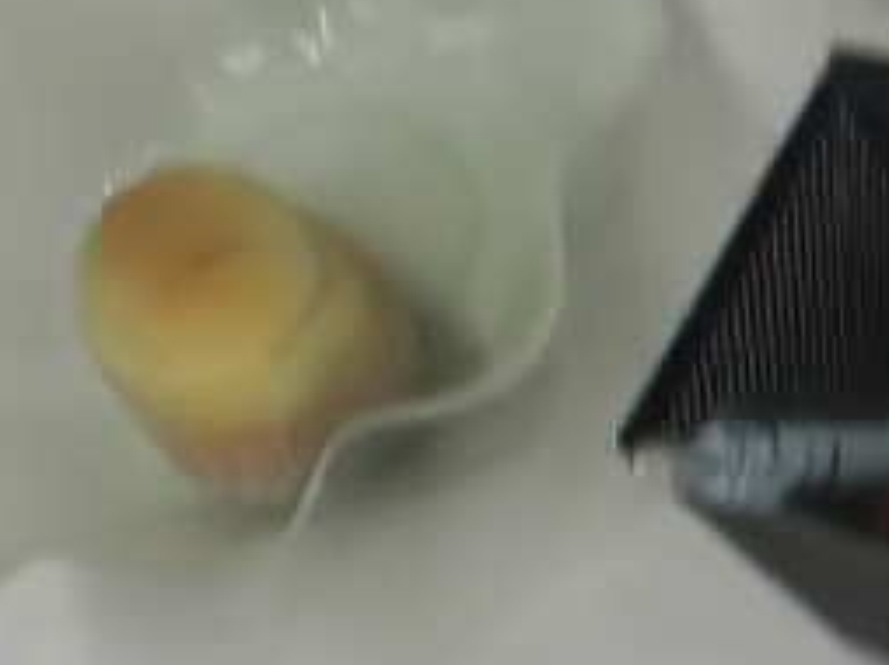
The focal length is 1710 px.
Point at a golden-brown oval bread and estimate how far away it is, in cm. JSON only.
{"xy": [243, 306], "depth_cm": 33.2}
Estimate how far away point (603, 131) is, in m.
0.356
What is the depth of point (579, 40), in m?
0.381
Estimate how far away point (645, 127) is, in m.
0.402
